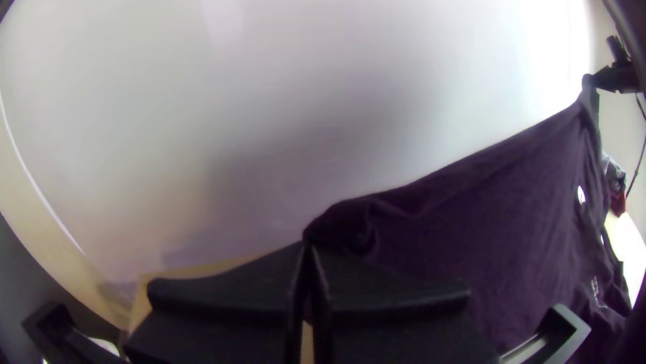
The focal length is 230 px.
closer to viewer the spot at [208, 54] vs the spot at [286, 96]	spot at [208, 54]
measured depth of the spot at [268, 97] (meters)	0.312
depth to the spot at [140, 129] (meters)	0.290
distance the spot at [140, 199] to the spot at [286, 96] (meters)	0.332
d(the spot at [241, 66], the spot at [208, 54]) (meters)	0.050
